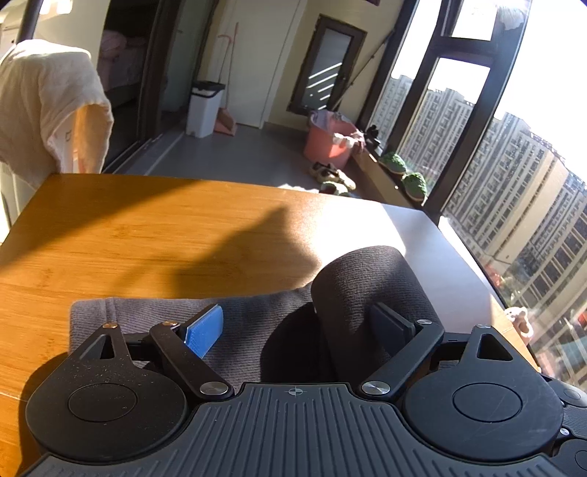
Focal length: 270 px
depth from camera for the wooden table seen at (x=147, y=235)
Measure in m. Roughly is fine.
0.2m.
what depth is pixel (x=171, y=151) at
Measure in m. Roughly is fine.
1.5m.
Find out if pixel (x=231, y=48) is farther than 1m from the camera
Yes.
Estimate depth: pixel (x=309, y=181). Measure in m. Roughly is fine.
1.7m.
